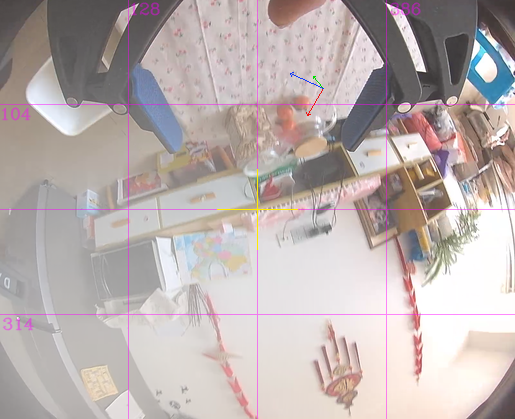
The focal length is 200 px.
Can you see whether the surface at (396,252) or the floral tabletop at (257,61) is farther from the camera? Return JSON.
{"answer": "surface at (396,252)"}

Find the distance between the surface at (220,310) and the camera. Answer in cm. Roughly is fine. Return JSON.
{"answer_cm": 102}

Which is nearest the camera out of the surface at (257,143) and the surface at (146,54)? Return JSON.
{"answer": "surface at (146,54)"}

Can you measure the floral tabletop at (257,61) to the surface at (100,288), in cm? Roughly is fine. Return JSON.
{"answer_cm": 116}

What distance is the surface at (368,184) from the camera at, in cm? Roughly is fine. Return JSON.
{"answer_cm": 102}

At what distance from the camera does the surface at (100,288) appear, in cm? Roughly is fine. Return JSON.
{"answer_cm": 71}

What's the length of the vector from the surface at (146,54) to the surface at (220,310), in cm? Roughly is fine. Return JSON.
{"answer_cm": 118}

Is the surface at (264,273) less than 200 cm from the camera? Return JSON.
{"answer": true}

